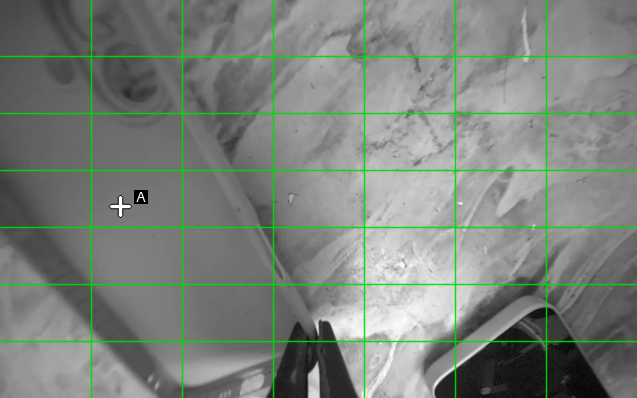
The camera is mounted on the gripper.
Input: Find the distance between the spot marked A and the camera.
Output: Depth: 8.7 cm.
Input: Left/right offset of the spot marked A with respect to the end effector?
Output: 7.4 cm left to line up with the spot marked A.
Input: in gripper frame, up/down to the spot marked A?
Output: Nudge it 5.0 cm up.
